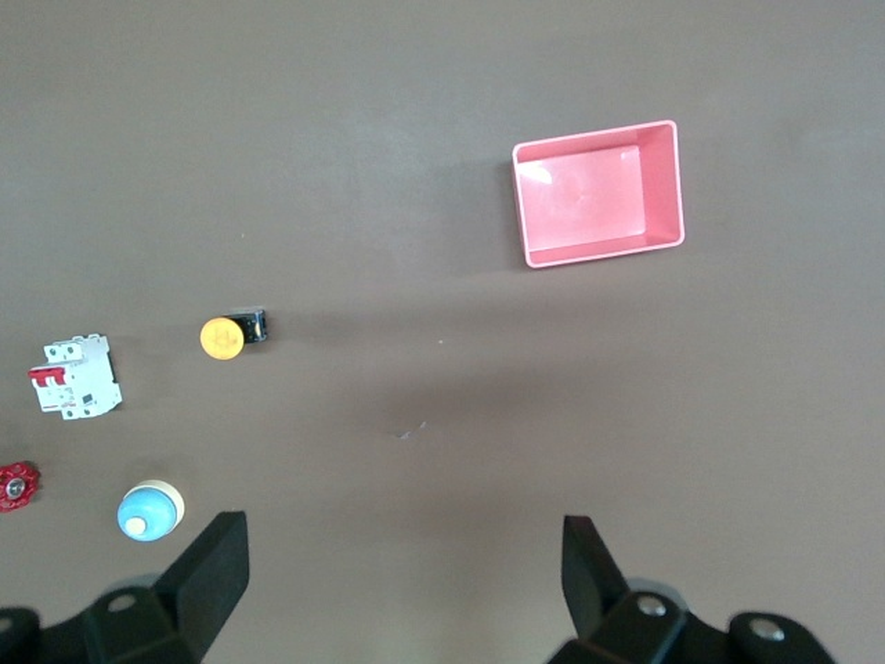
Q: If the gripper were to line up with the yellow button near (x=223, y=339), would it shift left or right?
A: left
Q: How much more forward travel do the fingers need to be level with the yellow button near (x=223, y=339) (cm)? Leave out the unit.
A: 32
